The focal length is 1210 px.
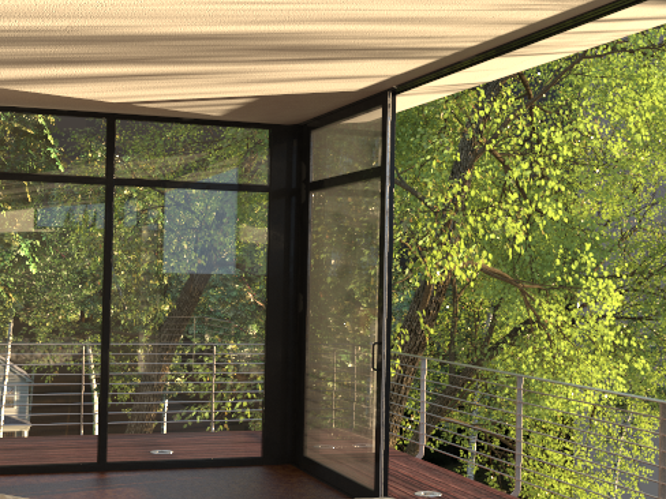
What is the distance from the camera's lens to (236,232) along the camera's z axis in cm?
877

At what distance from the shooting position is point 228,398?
8731 millimetres

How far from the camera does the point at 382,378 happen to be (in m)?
7.08

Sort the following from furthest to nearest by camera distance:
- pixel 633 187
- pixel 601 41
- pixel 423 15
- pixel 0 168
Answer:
pixel 633 187
pixel 0 168
pixel 601 41
pixel 423 15

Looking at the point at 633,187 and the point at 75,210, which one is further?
the point at 633,187

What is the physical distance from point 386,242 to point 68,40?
3265 mm

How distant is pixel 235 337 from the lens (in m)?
8.75

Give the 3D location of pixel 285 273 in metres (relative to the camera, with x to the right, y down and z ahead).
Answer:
(-0.34, 0.17, 8.87)

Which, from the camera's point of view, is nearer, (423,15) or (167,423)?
(423,15)

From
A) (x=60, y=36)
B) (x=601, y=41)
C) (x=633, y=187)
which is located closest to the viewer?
(x=60, y=36)

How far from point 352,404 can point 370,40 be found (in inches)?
125

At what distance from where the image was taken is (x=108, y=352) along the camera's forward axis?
8471 millimetres

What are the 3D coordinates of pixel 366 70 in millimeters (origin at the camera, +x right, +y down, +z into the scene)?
(169, -897, 6025)

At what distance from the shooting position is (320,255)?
8335 mm

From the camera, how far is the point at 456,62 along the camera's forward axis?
20.1ft

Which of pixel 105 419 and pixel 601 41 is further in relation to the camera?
pixel 105 419

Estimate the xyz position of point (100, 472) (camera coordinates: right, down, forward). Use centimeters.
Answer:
(-159, 153, 840)

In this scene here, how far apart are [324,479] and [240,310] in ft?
4.69

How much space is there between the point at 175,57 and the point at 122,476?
13.7 ft

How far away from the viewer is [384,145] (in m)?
7.15

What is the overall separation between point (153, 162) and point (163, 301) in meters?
0.98

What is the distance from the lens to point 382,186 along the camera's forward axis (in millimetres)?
7148

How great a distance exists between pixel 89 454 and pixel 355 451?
6.70 ft
